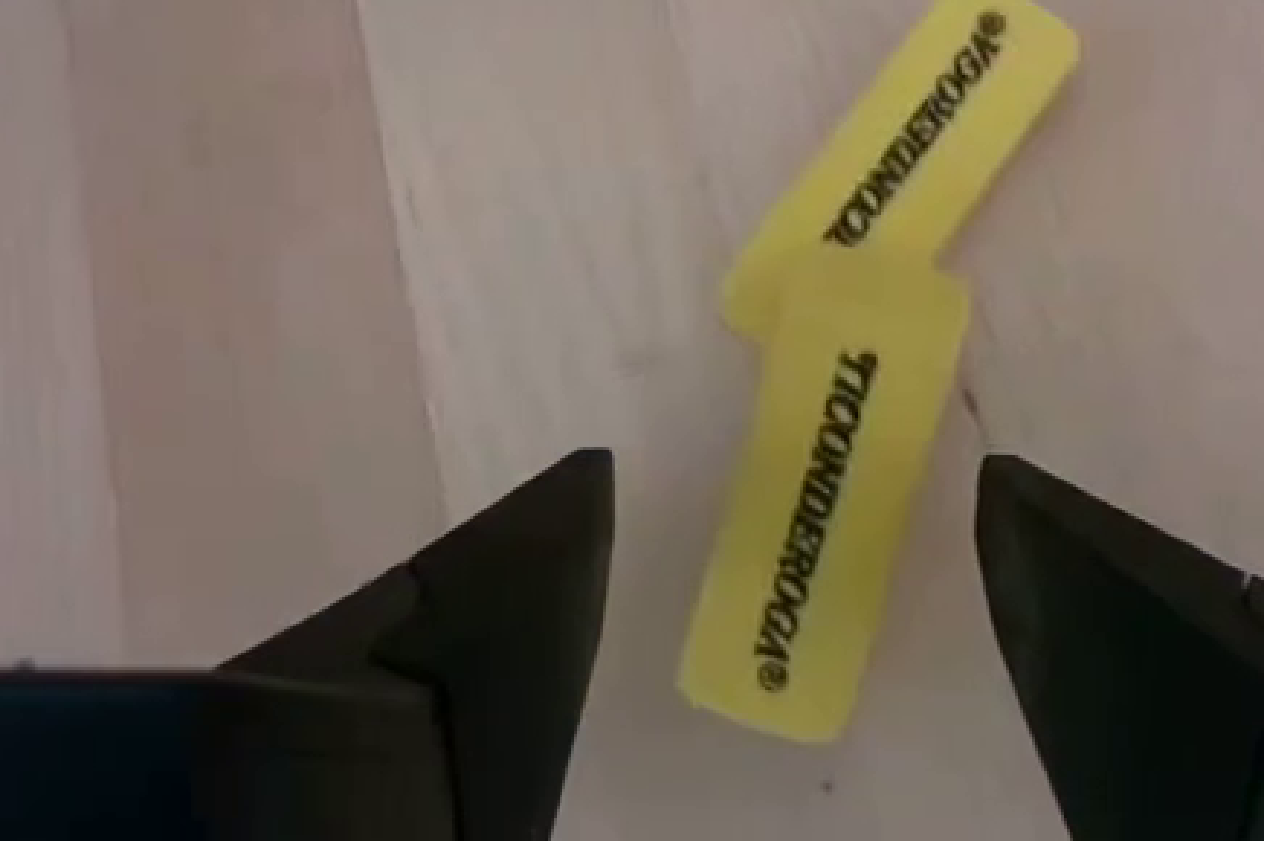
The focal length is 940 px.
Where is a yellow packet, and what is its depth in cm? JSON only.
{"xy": [874, 308], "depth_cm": 11.8}
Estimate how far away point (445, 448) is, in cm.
13.4
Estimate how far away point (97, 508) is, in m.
0.136
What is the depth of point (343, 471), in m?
0.134
